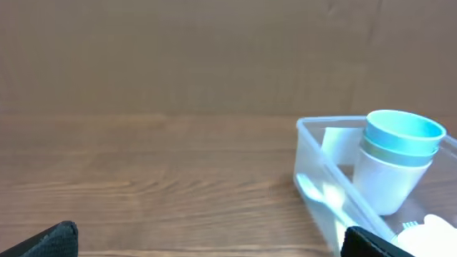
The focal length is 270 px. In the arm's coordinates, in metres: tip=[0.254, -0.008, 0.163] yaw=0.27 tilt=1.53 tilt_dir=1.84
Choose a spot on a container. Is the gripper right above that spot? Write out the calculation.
Container: at (443, 196)
Where the gripper would land: below the picture
Gap right in the picture ≈ 0.304 m
Gap up in the picture ≈ 0.202 m
Picture right, in the arm's axes = (cos(yaw), sin(yaw)) = (cos(0.27), sin(0.27)) = (0.964, 0.267)
Picture up, in the arm's axes = (-sin(yaw), cos(yaw)) = (-0.267, 0.964)
Move = gap right * picture right + gap up * picture up = 0.304 * (0.964, 0.267) + 0.202 * (-0.267, 0.964) = (0.239, 0.276) m
Target = tip + move = (0.254, -0.008) + (0.239, 0.276) = (0.493, 0.268) m
Distance to move = sqrt(0.239^2 + 0.276^2) = 0.365 m
Lined up (within 0.02 m)? 0.365 >= 0.02, so no
